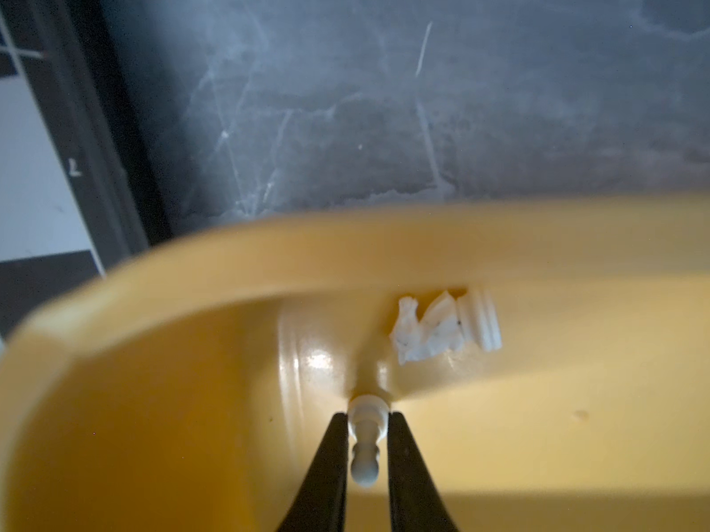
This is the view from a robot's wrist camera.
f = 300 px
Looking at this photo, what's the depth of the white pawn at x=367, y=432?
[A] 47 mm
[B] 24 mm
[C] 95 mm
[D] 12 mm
C

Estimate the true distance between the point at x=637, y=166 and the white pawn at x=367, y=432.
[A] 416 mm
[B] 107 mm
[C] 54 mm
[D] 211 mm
B

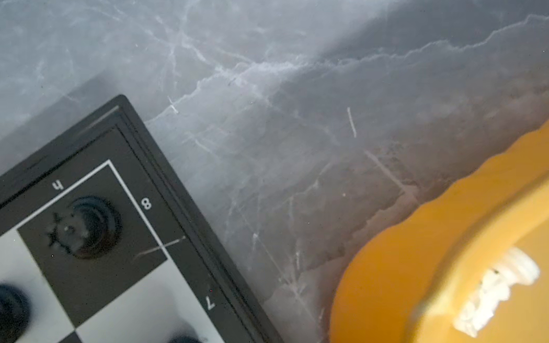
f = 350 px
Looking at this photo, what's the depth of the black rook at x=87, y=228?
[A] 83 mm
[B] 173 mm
A

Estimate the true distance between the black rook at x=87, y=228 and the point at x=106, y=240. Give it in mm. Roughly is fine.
15 mm.

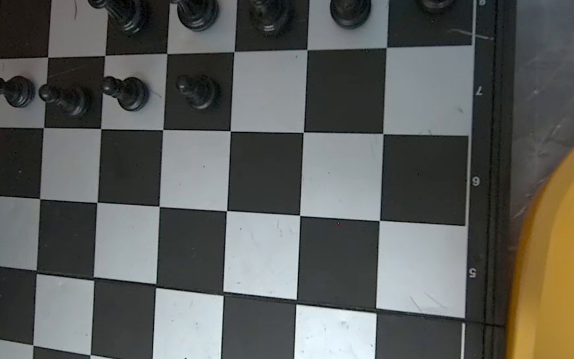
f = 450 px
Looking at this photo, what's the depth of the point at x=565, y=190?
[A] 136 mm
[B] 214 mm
A

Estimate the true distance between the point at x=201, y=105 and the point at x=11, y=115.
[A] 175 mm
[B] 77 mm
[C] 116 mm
C

